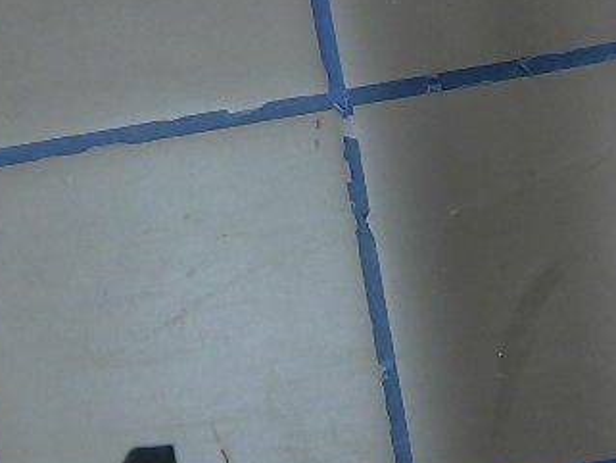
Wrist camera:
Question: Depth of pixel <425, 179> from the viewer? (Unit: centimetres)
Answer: 49.8 cm

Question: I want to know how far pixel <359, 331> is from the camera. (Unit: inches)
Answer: 20.5 in

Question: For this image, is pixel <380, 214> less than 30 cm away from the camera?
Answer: no

